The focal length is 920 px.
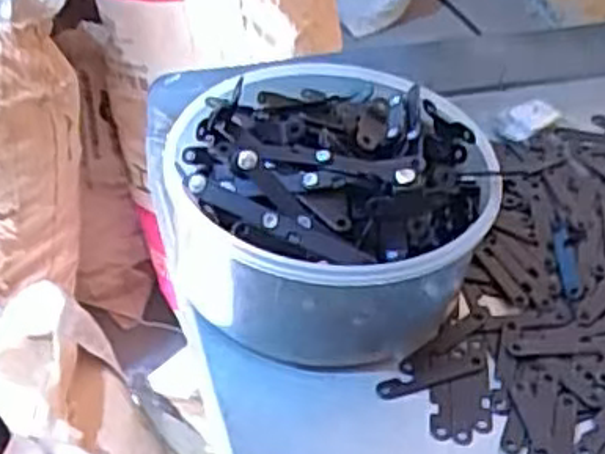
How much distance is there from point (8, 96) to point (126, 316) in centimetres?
56.0

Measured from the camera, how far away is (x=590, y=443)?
0.400m

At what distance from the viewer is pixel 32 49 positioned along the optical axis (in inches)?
41.15

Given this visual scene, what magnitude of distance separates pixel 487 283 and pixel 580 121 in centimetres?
15.9

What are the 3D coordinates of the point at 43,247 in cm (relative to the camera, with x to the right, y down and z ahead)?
(-34.9, 2.8, 121.4)

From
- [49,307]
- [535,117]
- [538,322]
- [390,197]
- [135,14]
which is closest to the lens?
[390,197]

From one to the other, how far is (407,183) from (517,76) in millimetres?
241

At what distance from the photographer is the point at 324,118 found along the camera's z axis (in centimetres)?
43.6

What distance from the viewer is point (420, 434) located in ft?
1.317

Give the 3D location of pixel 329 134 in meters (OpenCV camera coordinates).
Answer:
(0.012, -0.042, 0.419)

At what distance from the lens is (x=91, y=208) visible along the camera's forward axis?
1.521m

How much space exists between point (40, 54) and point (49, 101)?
0.089m

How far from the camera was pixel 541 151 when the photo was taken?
54.8 cm

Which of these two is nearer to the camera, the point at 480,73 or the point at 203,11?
the point at 480,73

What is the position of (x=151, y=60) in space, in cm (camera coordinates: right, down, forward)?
(-21.0, -23.3, 127.3)

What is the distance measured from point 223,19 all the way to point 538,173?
29.25 inches

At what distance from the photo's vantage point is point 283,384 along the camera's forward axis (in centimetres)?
41.3

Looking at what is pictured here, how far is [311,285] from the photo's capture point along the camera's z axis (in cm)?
38.2

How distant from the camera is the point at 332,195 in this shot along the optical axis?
1.322 ft

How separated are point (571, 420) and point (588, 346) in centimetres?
4.5

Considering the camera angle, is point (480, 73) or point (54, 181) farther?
point (54, 181)

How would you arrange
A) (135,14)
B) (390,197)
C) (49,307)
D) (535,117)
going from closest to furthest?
(390,197)
(535,117)
(49,307)
(135,14)

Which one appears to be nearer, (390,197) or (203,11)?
(390,197)
